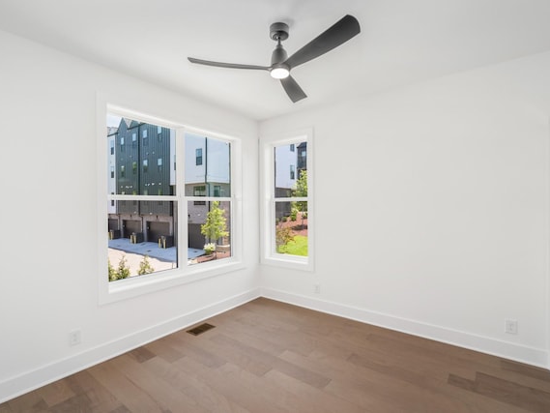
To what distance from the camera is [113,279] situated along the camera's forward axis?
9.50ft

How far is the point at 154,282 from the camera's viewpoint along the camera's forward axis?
306cm

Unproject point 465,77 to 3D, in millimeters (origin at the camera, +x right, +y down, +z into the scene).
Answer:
(1897, -1278, 2748)

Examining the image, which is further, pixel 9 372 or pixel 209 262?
pixel 209 262

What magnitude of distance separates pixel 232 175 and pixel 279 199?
806 mm

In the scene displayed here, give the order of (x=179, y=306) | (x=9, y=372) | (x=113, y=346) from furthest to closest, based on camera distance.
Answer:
(x=179, y=306)
(x=113, y=346)
(x=9, y=372)

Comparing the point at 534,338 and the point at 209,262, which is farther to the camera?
the point at 209,262

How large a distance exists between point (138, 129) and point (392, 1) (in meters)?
2.69

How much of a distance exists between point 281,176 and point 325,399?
301 centimetres

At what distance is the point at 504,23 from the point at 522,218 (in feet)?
5.32

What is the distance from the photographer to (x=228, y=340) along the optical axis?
2.97 metres

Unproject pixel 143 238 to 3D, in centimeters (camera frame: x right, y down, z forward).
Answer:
(-147, 36, 317)

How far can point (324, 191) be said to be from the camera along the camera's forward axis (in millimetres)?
3724

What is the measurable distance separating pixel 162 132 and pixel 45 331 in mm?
2225

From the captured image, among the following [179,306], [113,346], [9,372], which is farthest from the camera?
[179,306]

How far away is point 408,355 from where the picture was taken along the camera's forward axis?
2.63 metres

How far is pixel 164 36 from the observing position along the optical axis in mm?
2204

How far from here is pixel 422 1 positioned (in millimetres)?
1816

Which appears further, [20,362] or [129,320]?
[129,320]

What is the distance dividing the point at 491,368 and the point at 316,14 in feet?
10.5

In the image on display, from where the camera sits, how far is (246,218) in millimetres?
4244

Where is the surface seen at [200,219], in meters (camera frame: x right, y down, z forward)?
(-0.99, 0.17, 3.76)

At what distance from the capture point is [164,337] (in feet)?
10.1
